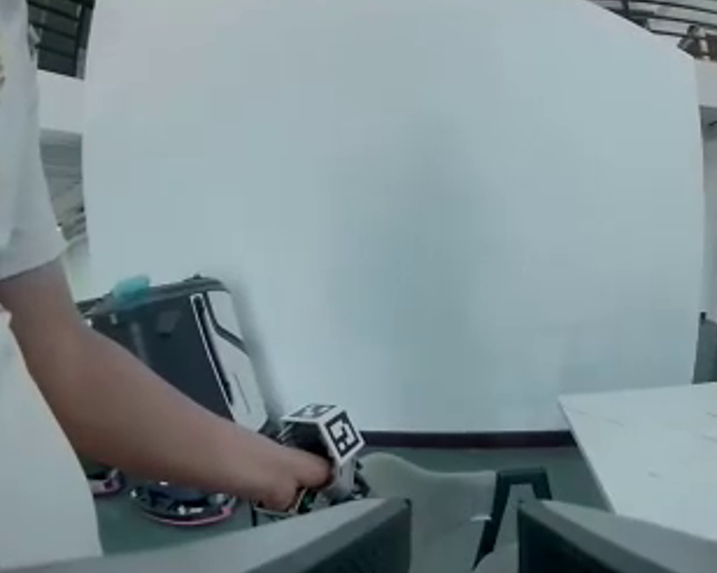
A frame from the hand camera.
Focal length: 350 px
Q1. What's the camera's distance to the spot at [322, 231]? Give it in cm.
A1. 189.2 cm

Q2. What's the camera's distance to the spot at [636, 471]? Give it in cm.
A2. 39.3 cm

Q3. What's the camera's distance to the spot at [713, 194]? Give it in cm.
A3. 287.9 cm

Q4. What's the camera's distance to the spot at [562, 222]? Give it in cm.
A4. 145.2 cm

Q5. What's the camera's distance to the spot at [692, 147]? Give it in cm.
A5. 116.6 cm

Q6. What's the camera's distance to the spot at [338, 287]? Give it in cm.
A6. 190.1 cm

